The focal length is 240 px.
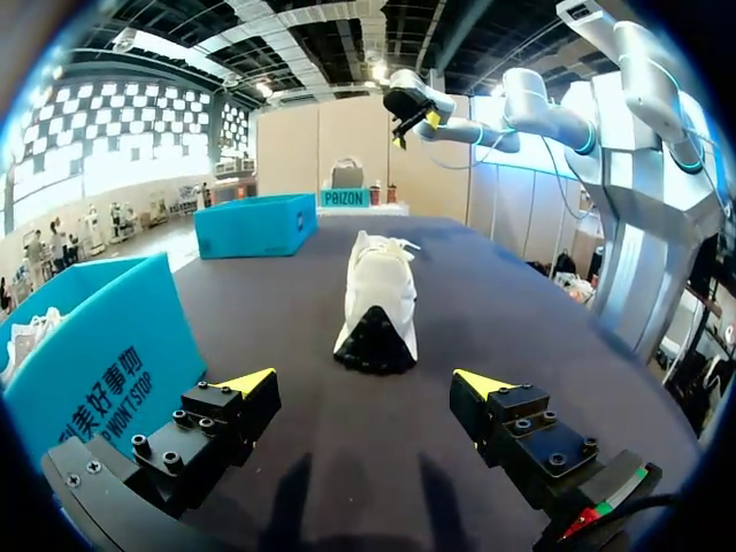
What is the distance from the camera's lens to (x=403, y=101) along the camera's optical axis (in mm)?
452

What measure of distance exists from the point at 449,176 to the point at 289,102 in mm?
5912

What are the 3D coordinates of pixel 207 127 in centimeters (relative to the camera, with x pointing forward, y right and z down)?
(440.5, -417.6, -406.7)

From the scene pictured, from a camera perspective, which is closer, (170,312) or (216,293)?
(170,312)

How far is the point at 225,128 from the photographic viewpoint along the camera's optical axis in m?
4.897

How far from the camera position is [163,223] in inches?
186.97

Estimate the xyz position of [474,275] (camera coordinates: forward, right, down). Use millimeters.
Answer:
(496, 236, -14)

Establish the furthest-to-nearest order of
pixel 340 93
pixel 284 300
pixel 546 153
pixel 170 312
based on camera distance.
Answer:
pixel 340 93, pixel 546 153, pixel 284 300, pixel 170 312

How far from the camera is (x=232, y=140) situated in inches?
202.71

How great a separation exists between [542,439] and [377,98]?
2722mm

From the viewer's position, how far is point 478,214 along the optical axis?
7.349 ft

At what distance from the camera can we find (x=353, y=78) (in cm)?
450.5

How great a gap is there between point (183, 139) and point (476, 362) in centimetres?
682.0

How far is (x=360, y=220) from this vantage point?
3.538 feet

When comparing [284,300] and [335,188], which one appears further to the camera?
[335,188]

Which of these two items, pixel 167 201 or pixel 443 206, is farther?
pixel 167 201

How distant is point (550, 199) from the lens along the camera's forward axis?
202.5 cm

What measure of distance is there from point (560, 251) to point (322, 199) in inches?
106.71

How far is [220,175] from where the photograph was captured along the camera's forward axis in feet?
11.678

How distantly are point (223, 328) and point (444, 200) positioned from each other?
2366mm

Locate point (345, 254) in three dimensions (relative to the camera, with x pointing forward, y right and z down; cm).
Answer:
(61.7, -5.3, -6.8)

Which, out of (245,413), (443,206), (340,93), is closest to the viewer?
(245,413)

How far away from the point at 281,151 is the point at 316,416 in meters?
2.920
